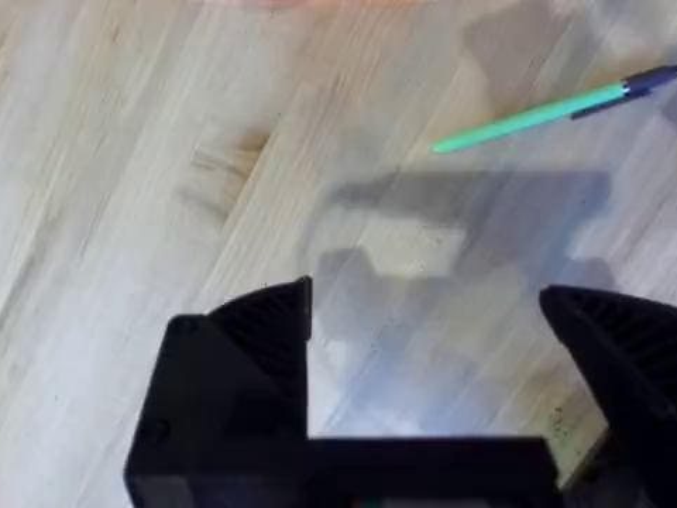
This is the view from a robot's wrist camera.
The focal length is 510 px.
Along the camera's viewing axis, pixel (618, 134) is 32.4 centimetres out.
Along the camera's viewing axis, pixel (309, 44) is 35.6 centimetres out.
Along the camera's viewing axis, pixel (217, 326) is 15.5 centimetres out.
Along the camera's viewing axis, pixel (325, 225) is 35.9 centimetres out.
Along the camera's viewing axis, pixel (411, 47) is 34.4 centimetres out.
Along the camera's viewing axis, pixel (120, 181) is 38.7 centimetres out.
